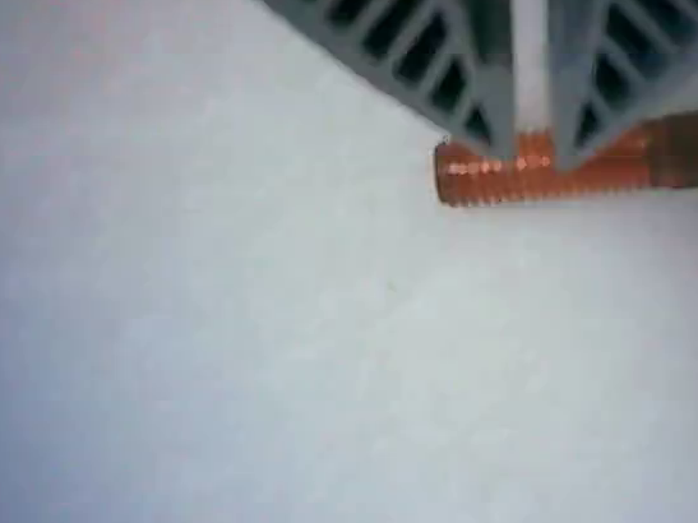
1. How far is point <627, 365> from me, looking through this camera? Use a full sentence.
Point <627, 365> lies at roughly 17.2 cm from the camera.
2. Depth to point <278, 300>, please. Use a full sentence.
The distance from the camera to point <278, 300> is 18.8 cm.
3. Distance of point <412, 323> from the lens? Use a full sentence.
The camera is separated from point <412, 323> by 18.2 cm.
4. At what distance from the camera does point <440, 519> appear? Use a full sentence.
The scene depth at point <440, 519> is 15.7 cm.
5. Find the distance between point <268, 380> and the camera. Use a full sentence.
The distance from the camera to point <268, 380> is 17.7 cm.
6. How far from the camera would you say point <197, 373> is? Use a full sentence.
The camera sees point <197, 373> at a depth of 17.9 cm.
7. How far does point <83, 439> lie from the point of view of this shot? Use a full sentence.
The range from the camera to point <83, 439> is 17.2 cm.
